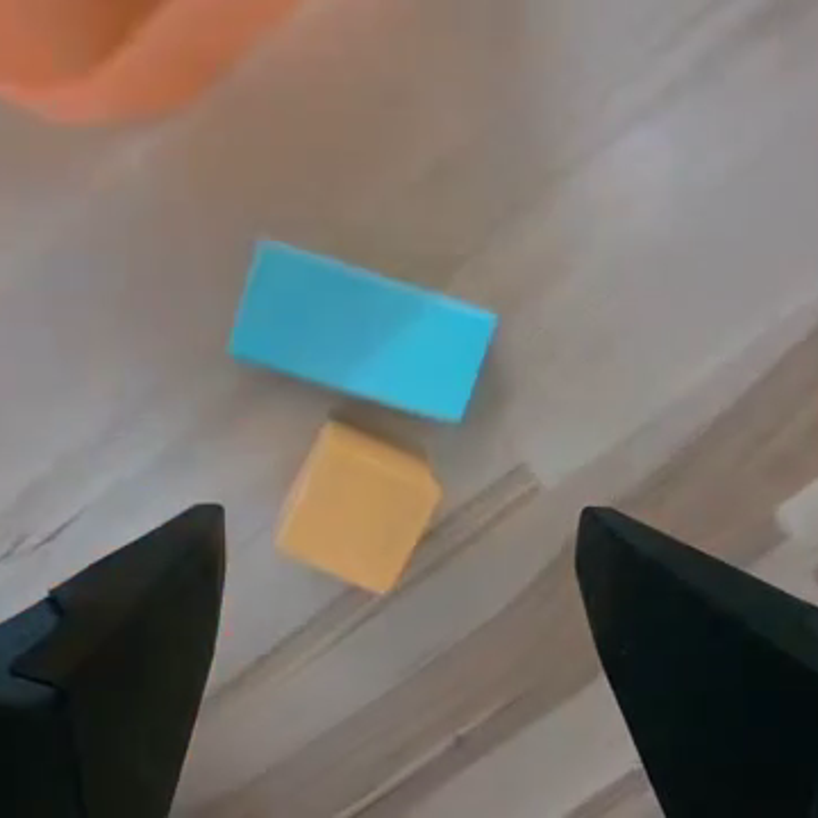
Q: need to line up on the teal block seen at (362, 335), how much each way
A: Left: 0.7 cm; up: 1.3 cm
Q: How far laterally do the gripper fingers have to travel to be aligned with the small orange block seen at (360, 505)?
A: Left: 0.7 cm
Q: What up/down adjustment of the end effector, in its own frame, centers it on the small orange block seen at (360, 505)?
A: Down: 2.4 cm
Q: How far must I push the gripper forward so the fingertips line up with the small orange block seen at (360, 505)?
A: 6.1 cm
